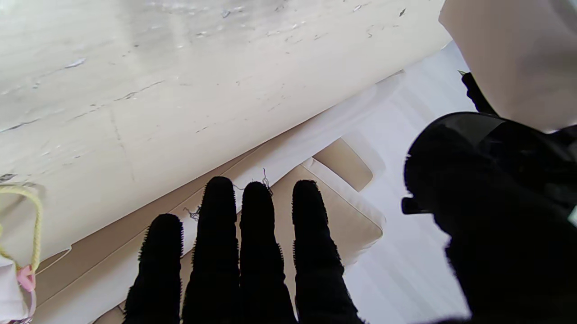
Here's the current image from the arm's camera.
**Which is the more distant of point 291,75 and point 112,244?**
point 112,244

**What's the camera depth reading for point 390,271? I need it in centimetres.**
48.9

**Along the viewing direction, how far away is point 251,59? I need it in centimetres.**
22.6

**What's farther from the viewpoint: point 407,88 or point 116,64?**
point 407,88

**Say how far point 112,244 is from point 291,75. I need it in centimetres.**
38.8

